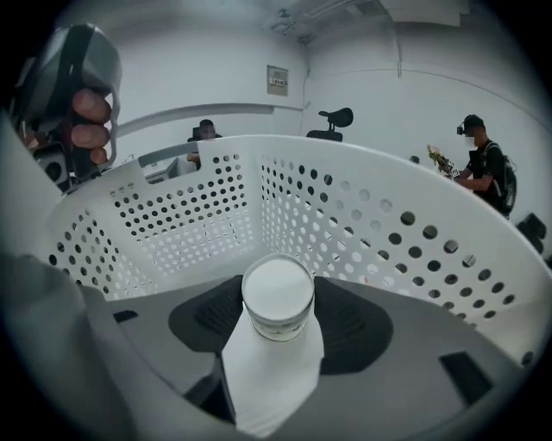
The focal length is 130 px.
Depth ordering question: point 174,239 in front of the basket wall at 389,232 relative to the camera?
Answer:
No.
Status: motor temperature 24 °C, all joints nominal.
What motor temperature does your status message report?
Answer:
The status message reports a motor temperature of 24 °C.
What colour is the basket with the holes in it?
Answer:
White
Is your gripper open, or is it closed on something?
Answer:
It is closed on a round object with a pale top.
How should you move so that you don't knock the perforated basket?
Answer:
Lift straight up until you clear the basket's rim before moving sideways.
Say the depth of point 332,131. [centimeters] Round it.
Answer:
Approximately 93cm.
